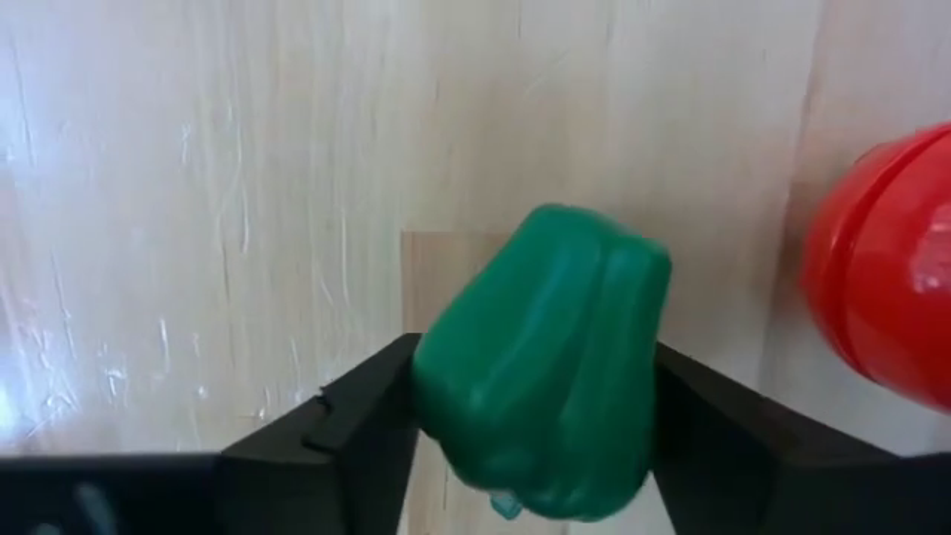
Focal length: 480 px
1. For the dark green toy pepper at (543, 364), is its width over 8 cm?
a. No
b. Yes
a. No
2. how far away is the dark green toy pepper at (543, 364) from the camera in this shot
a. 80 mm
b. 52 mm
a. 80 mm
